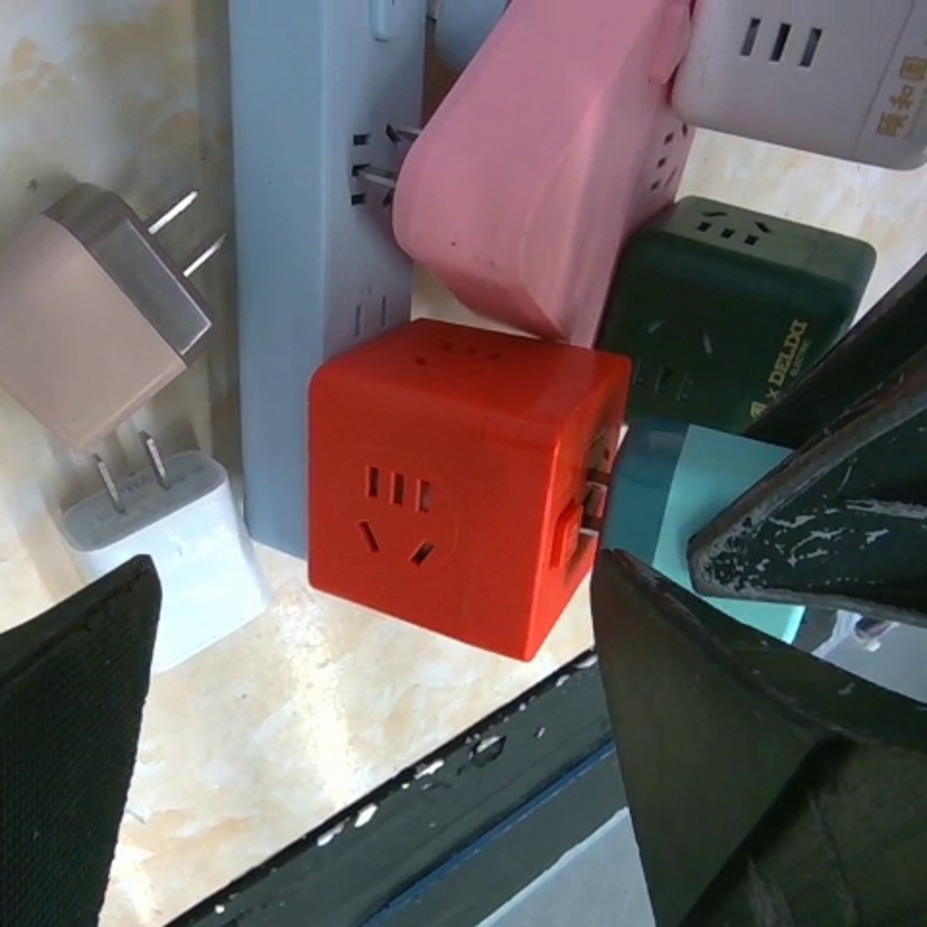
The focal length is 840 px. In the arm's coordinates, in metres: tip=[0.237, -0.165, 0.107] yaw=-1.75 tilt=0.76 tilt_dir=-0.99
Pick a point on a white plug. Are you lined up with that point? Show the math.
White plug: pixel (814, 76)
Going straight down, the gripper lands at: (176, 426)
Error right in the picture ≈ 0.117 m
Error up in the picture ≈ 0.085 m
Picture right, in the arm's axes = (cos(yaw), sin(yaw)) = (cos(-1.75), sin(-1.75)) = (-0.178, -0.984)
Picture up, in the arm's axes = (-sin(yaw), cos(yaw)) = (0.984, -0.178)
Move = error right · picture right + error up · picture up = 0.117 · (-0.178, -0.984) + 0.085 · (0.984, -0.178) = (0.063, -0.130) m
New position = tip + move = (0.237, -0.165) + (0.063, -0.130) = (0.300, -0.295) m
Length of the move = √(0.063² + (-0.130)²) = 0.144 m
Lined up (within 0.02 m)? 0.144 ≥ 0.02, so no
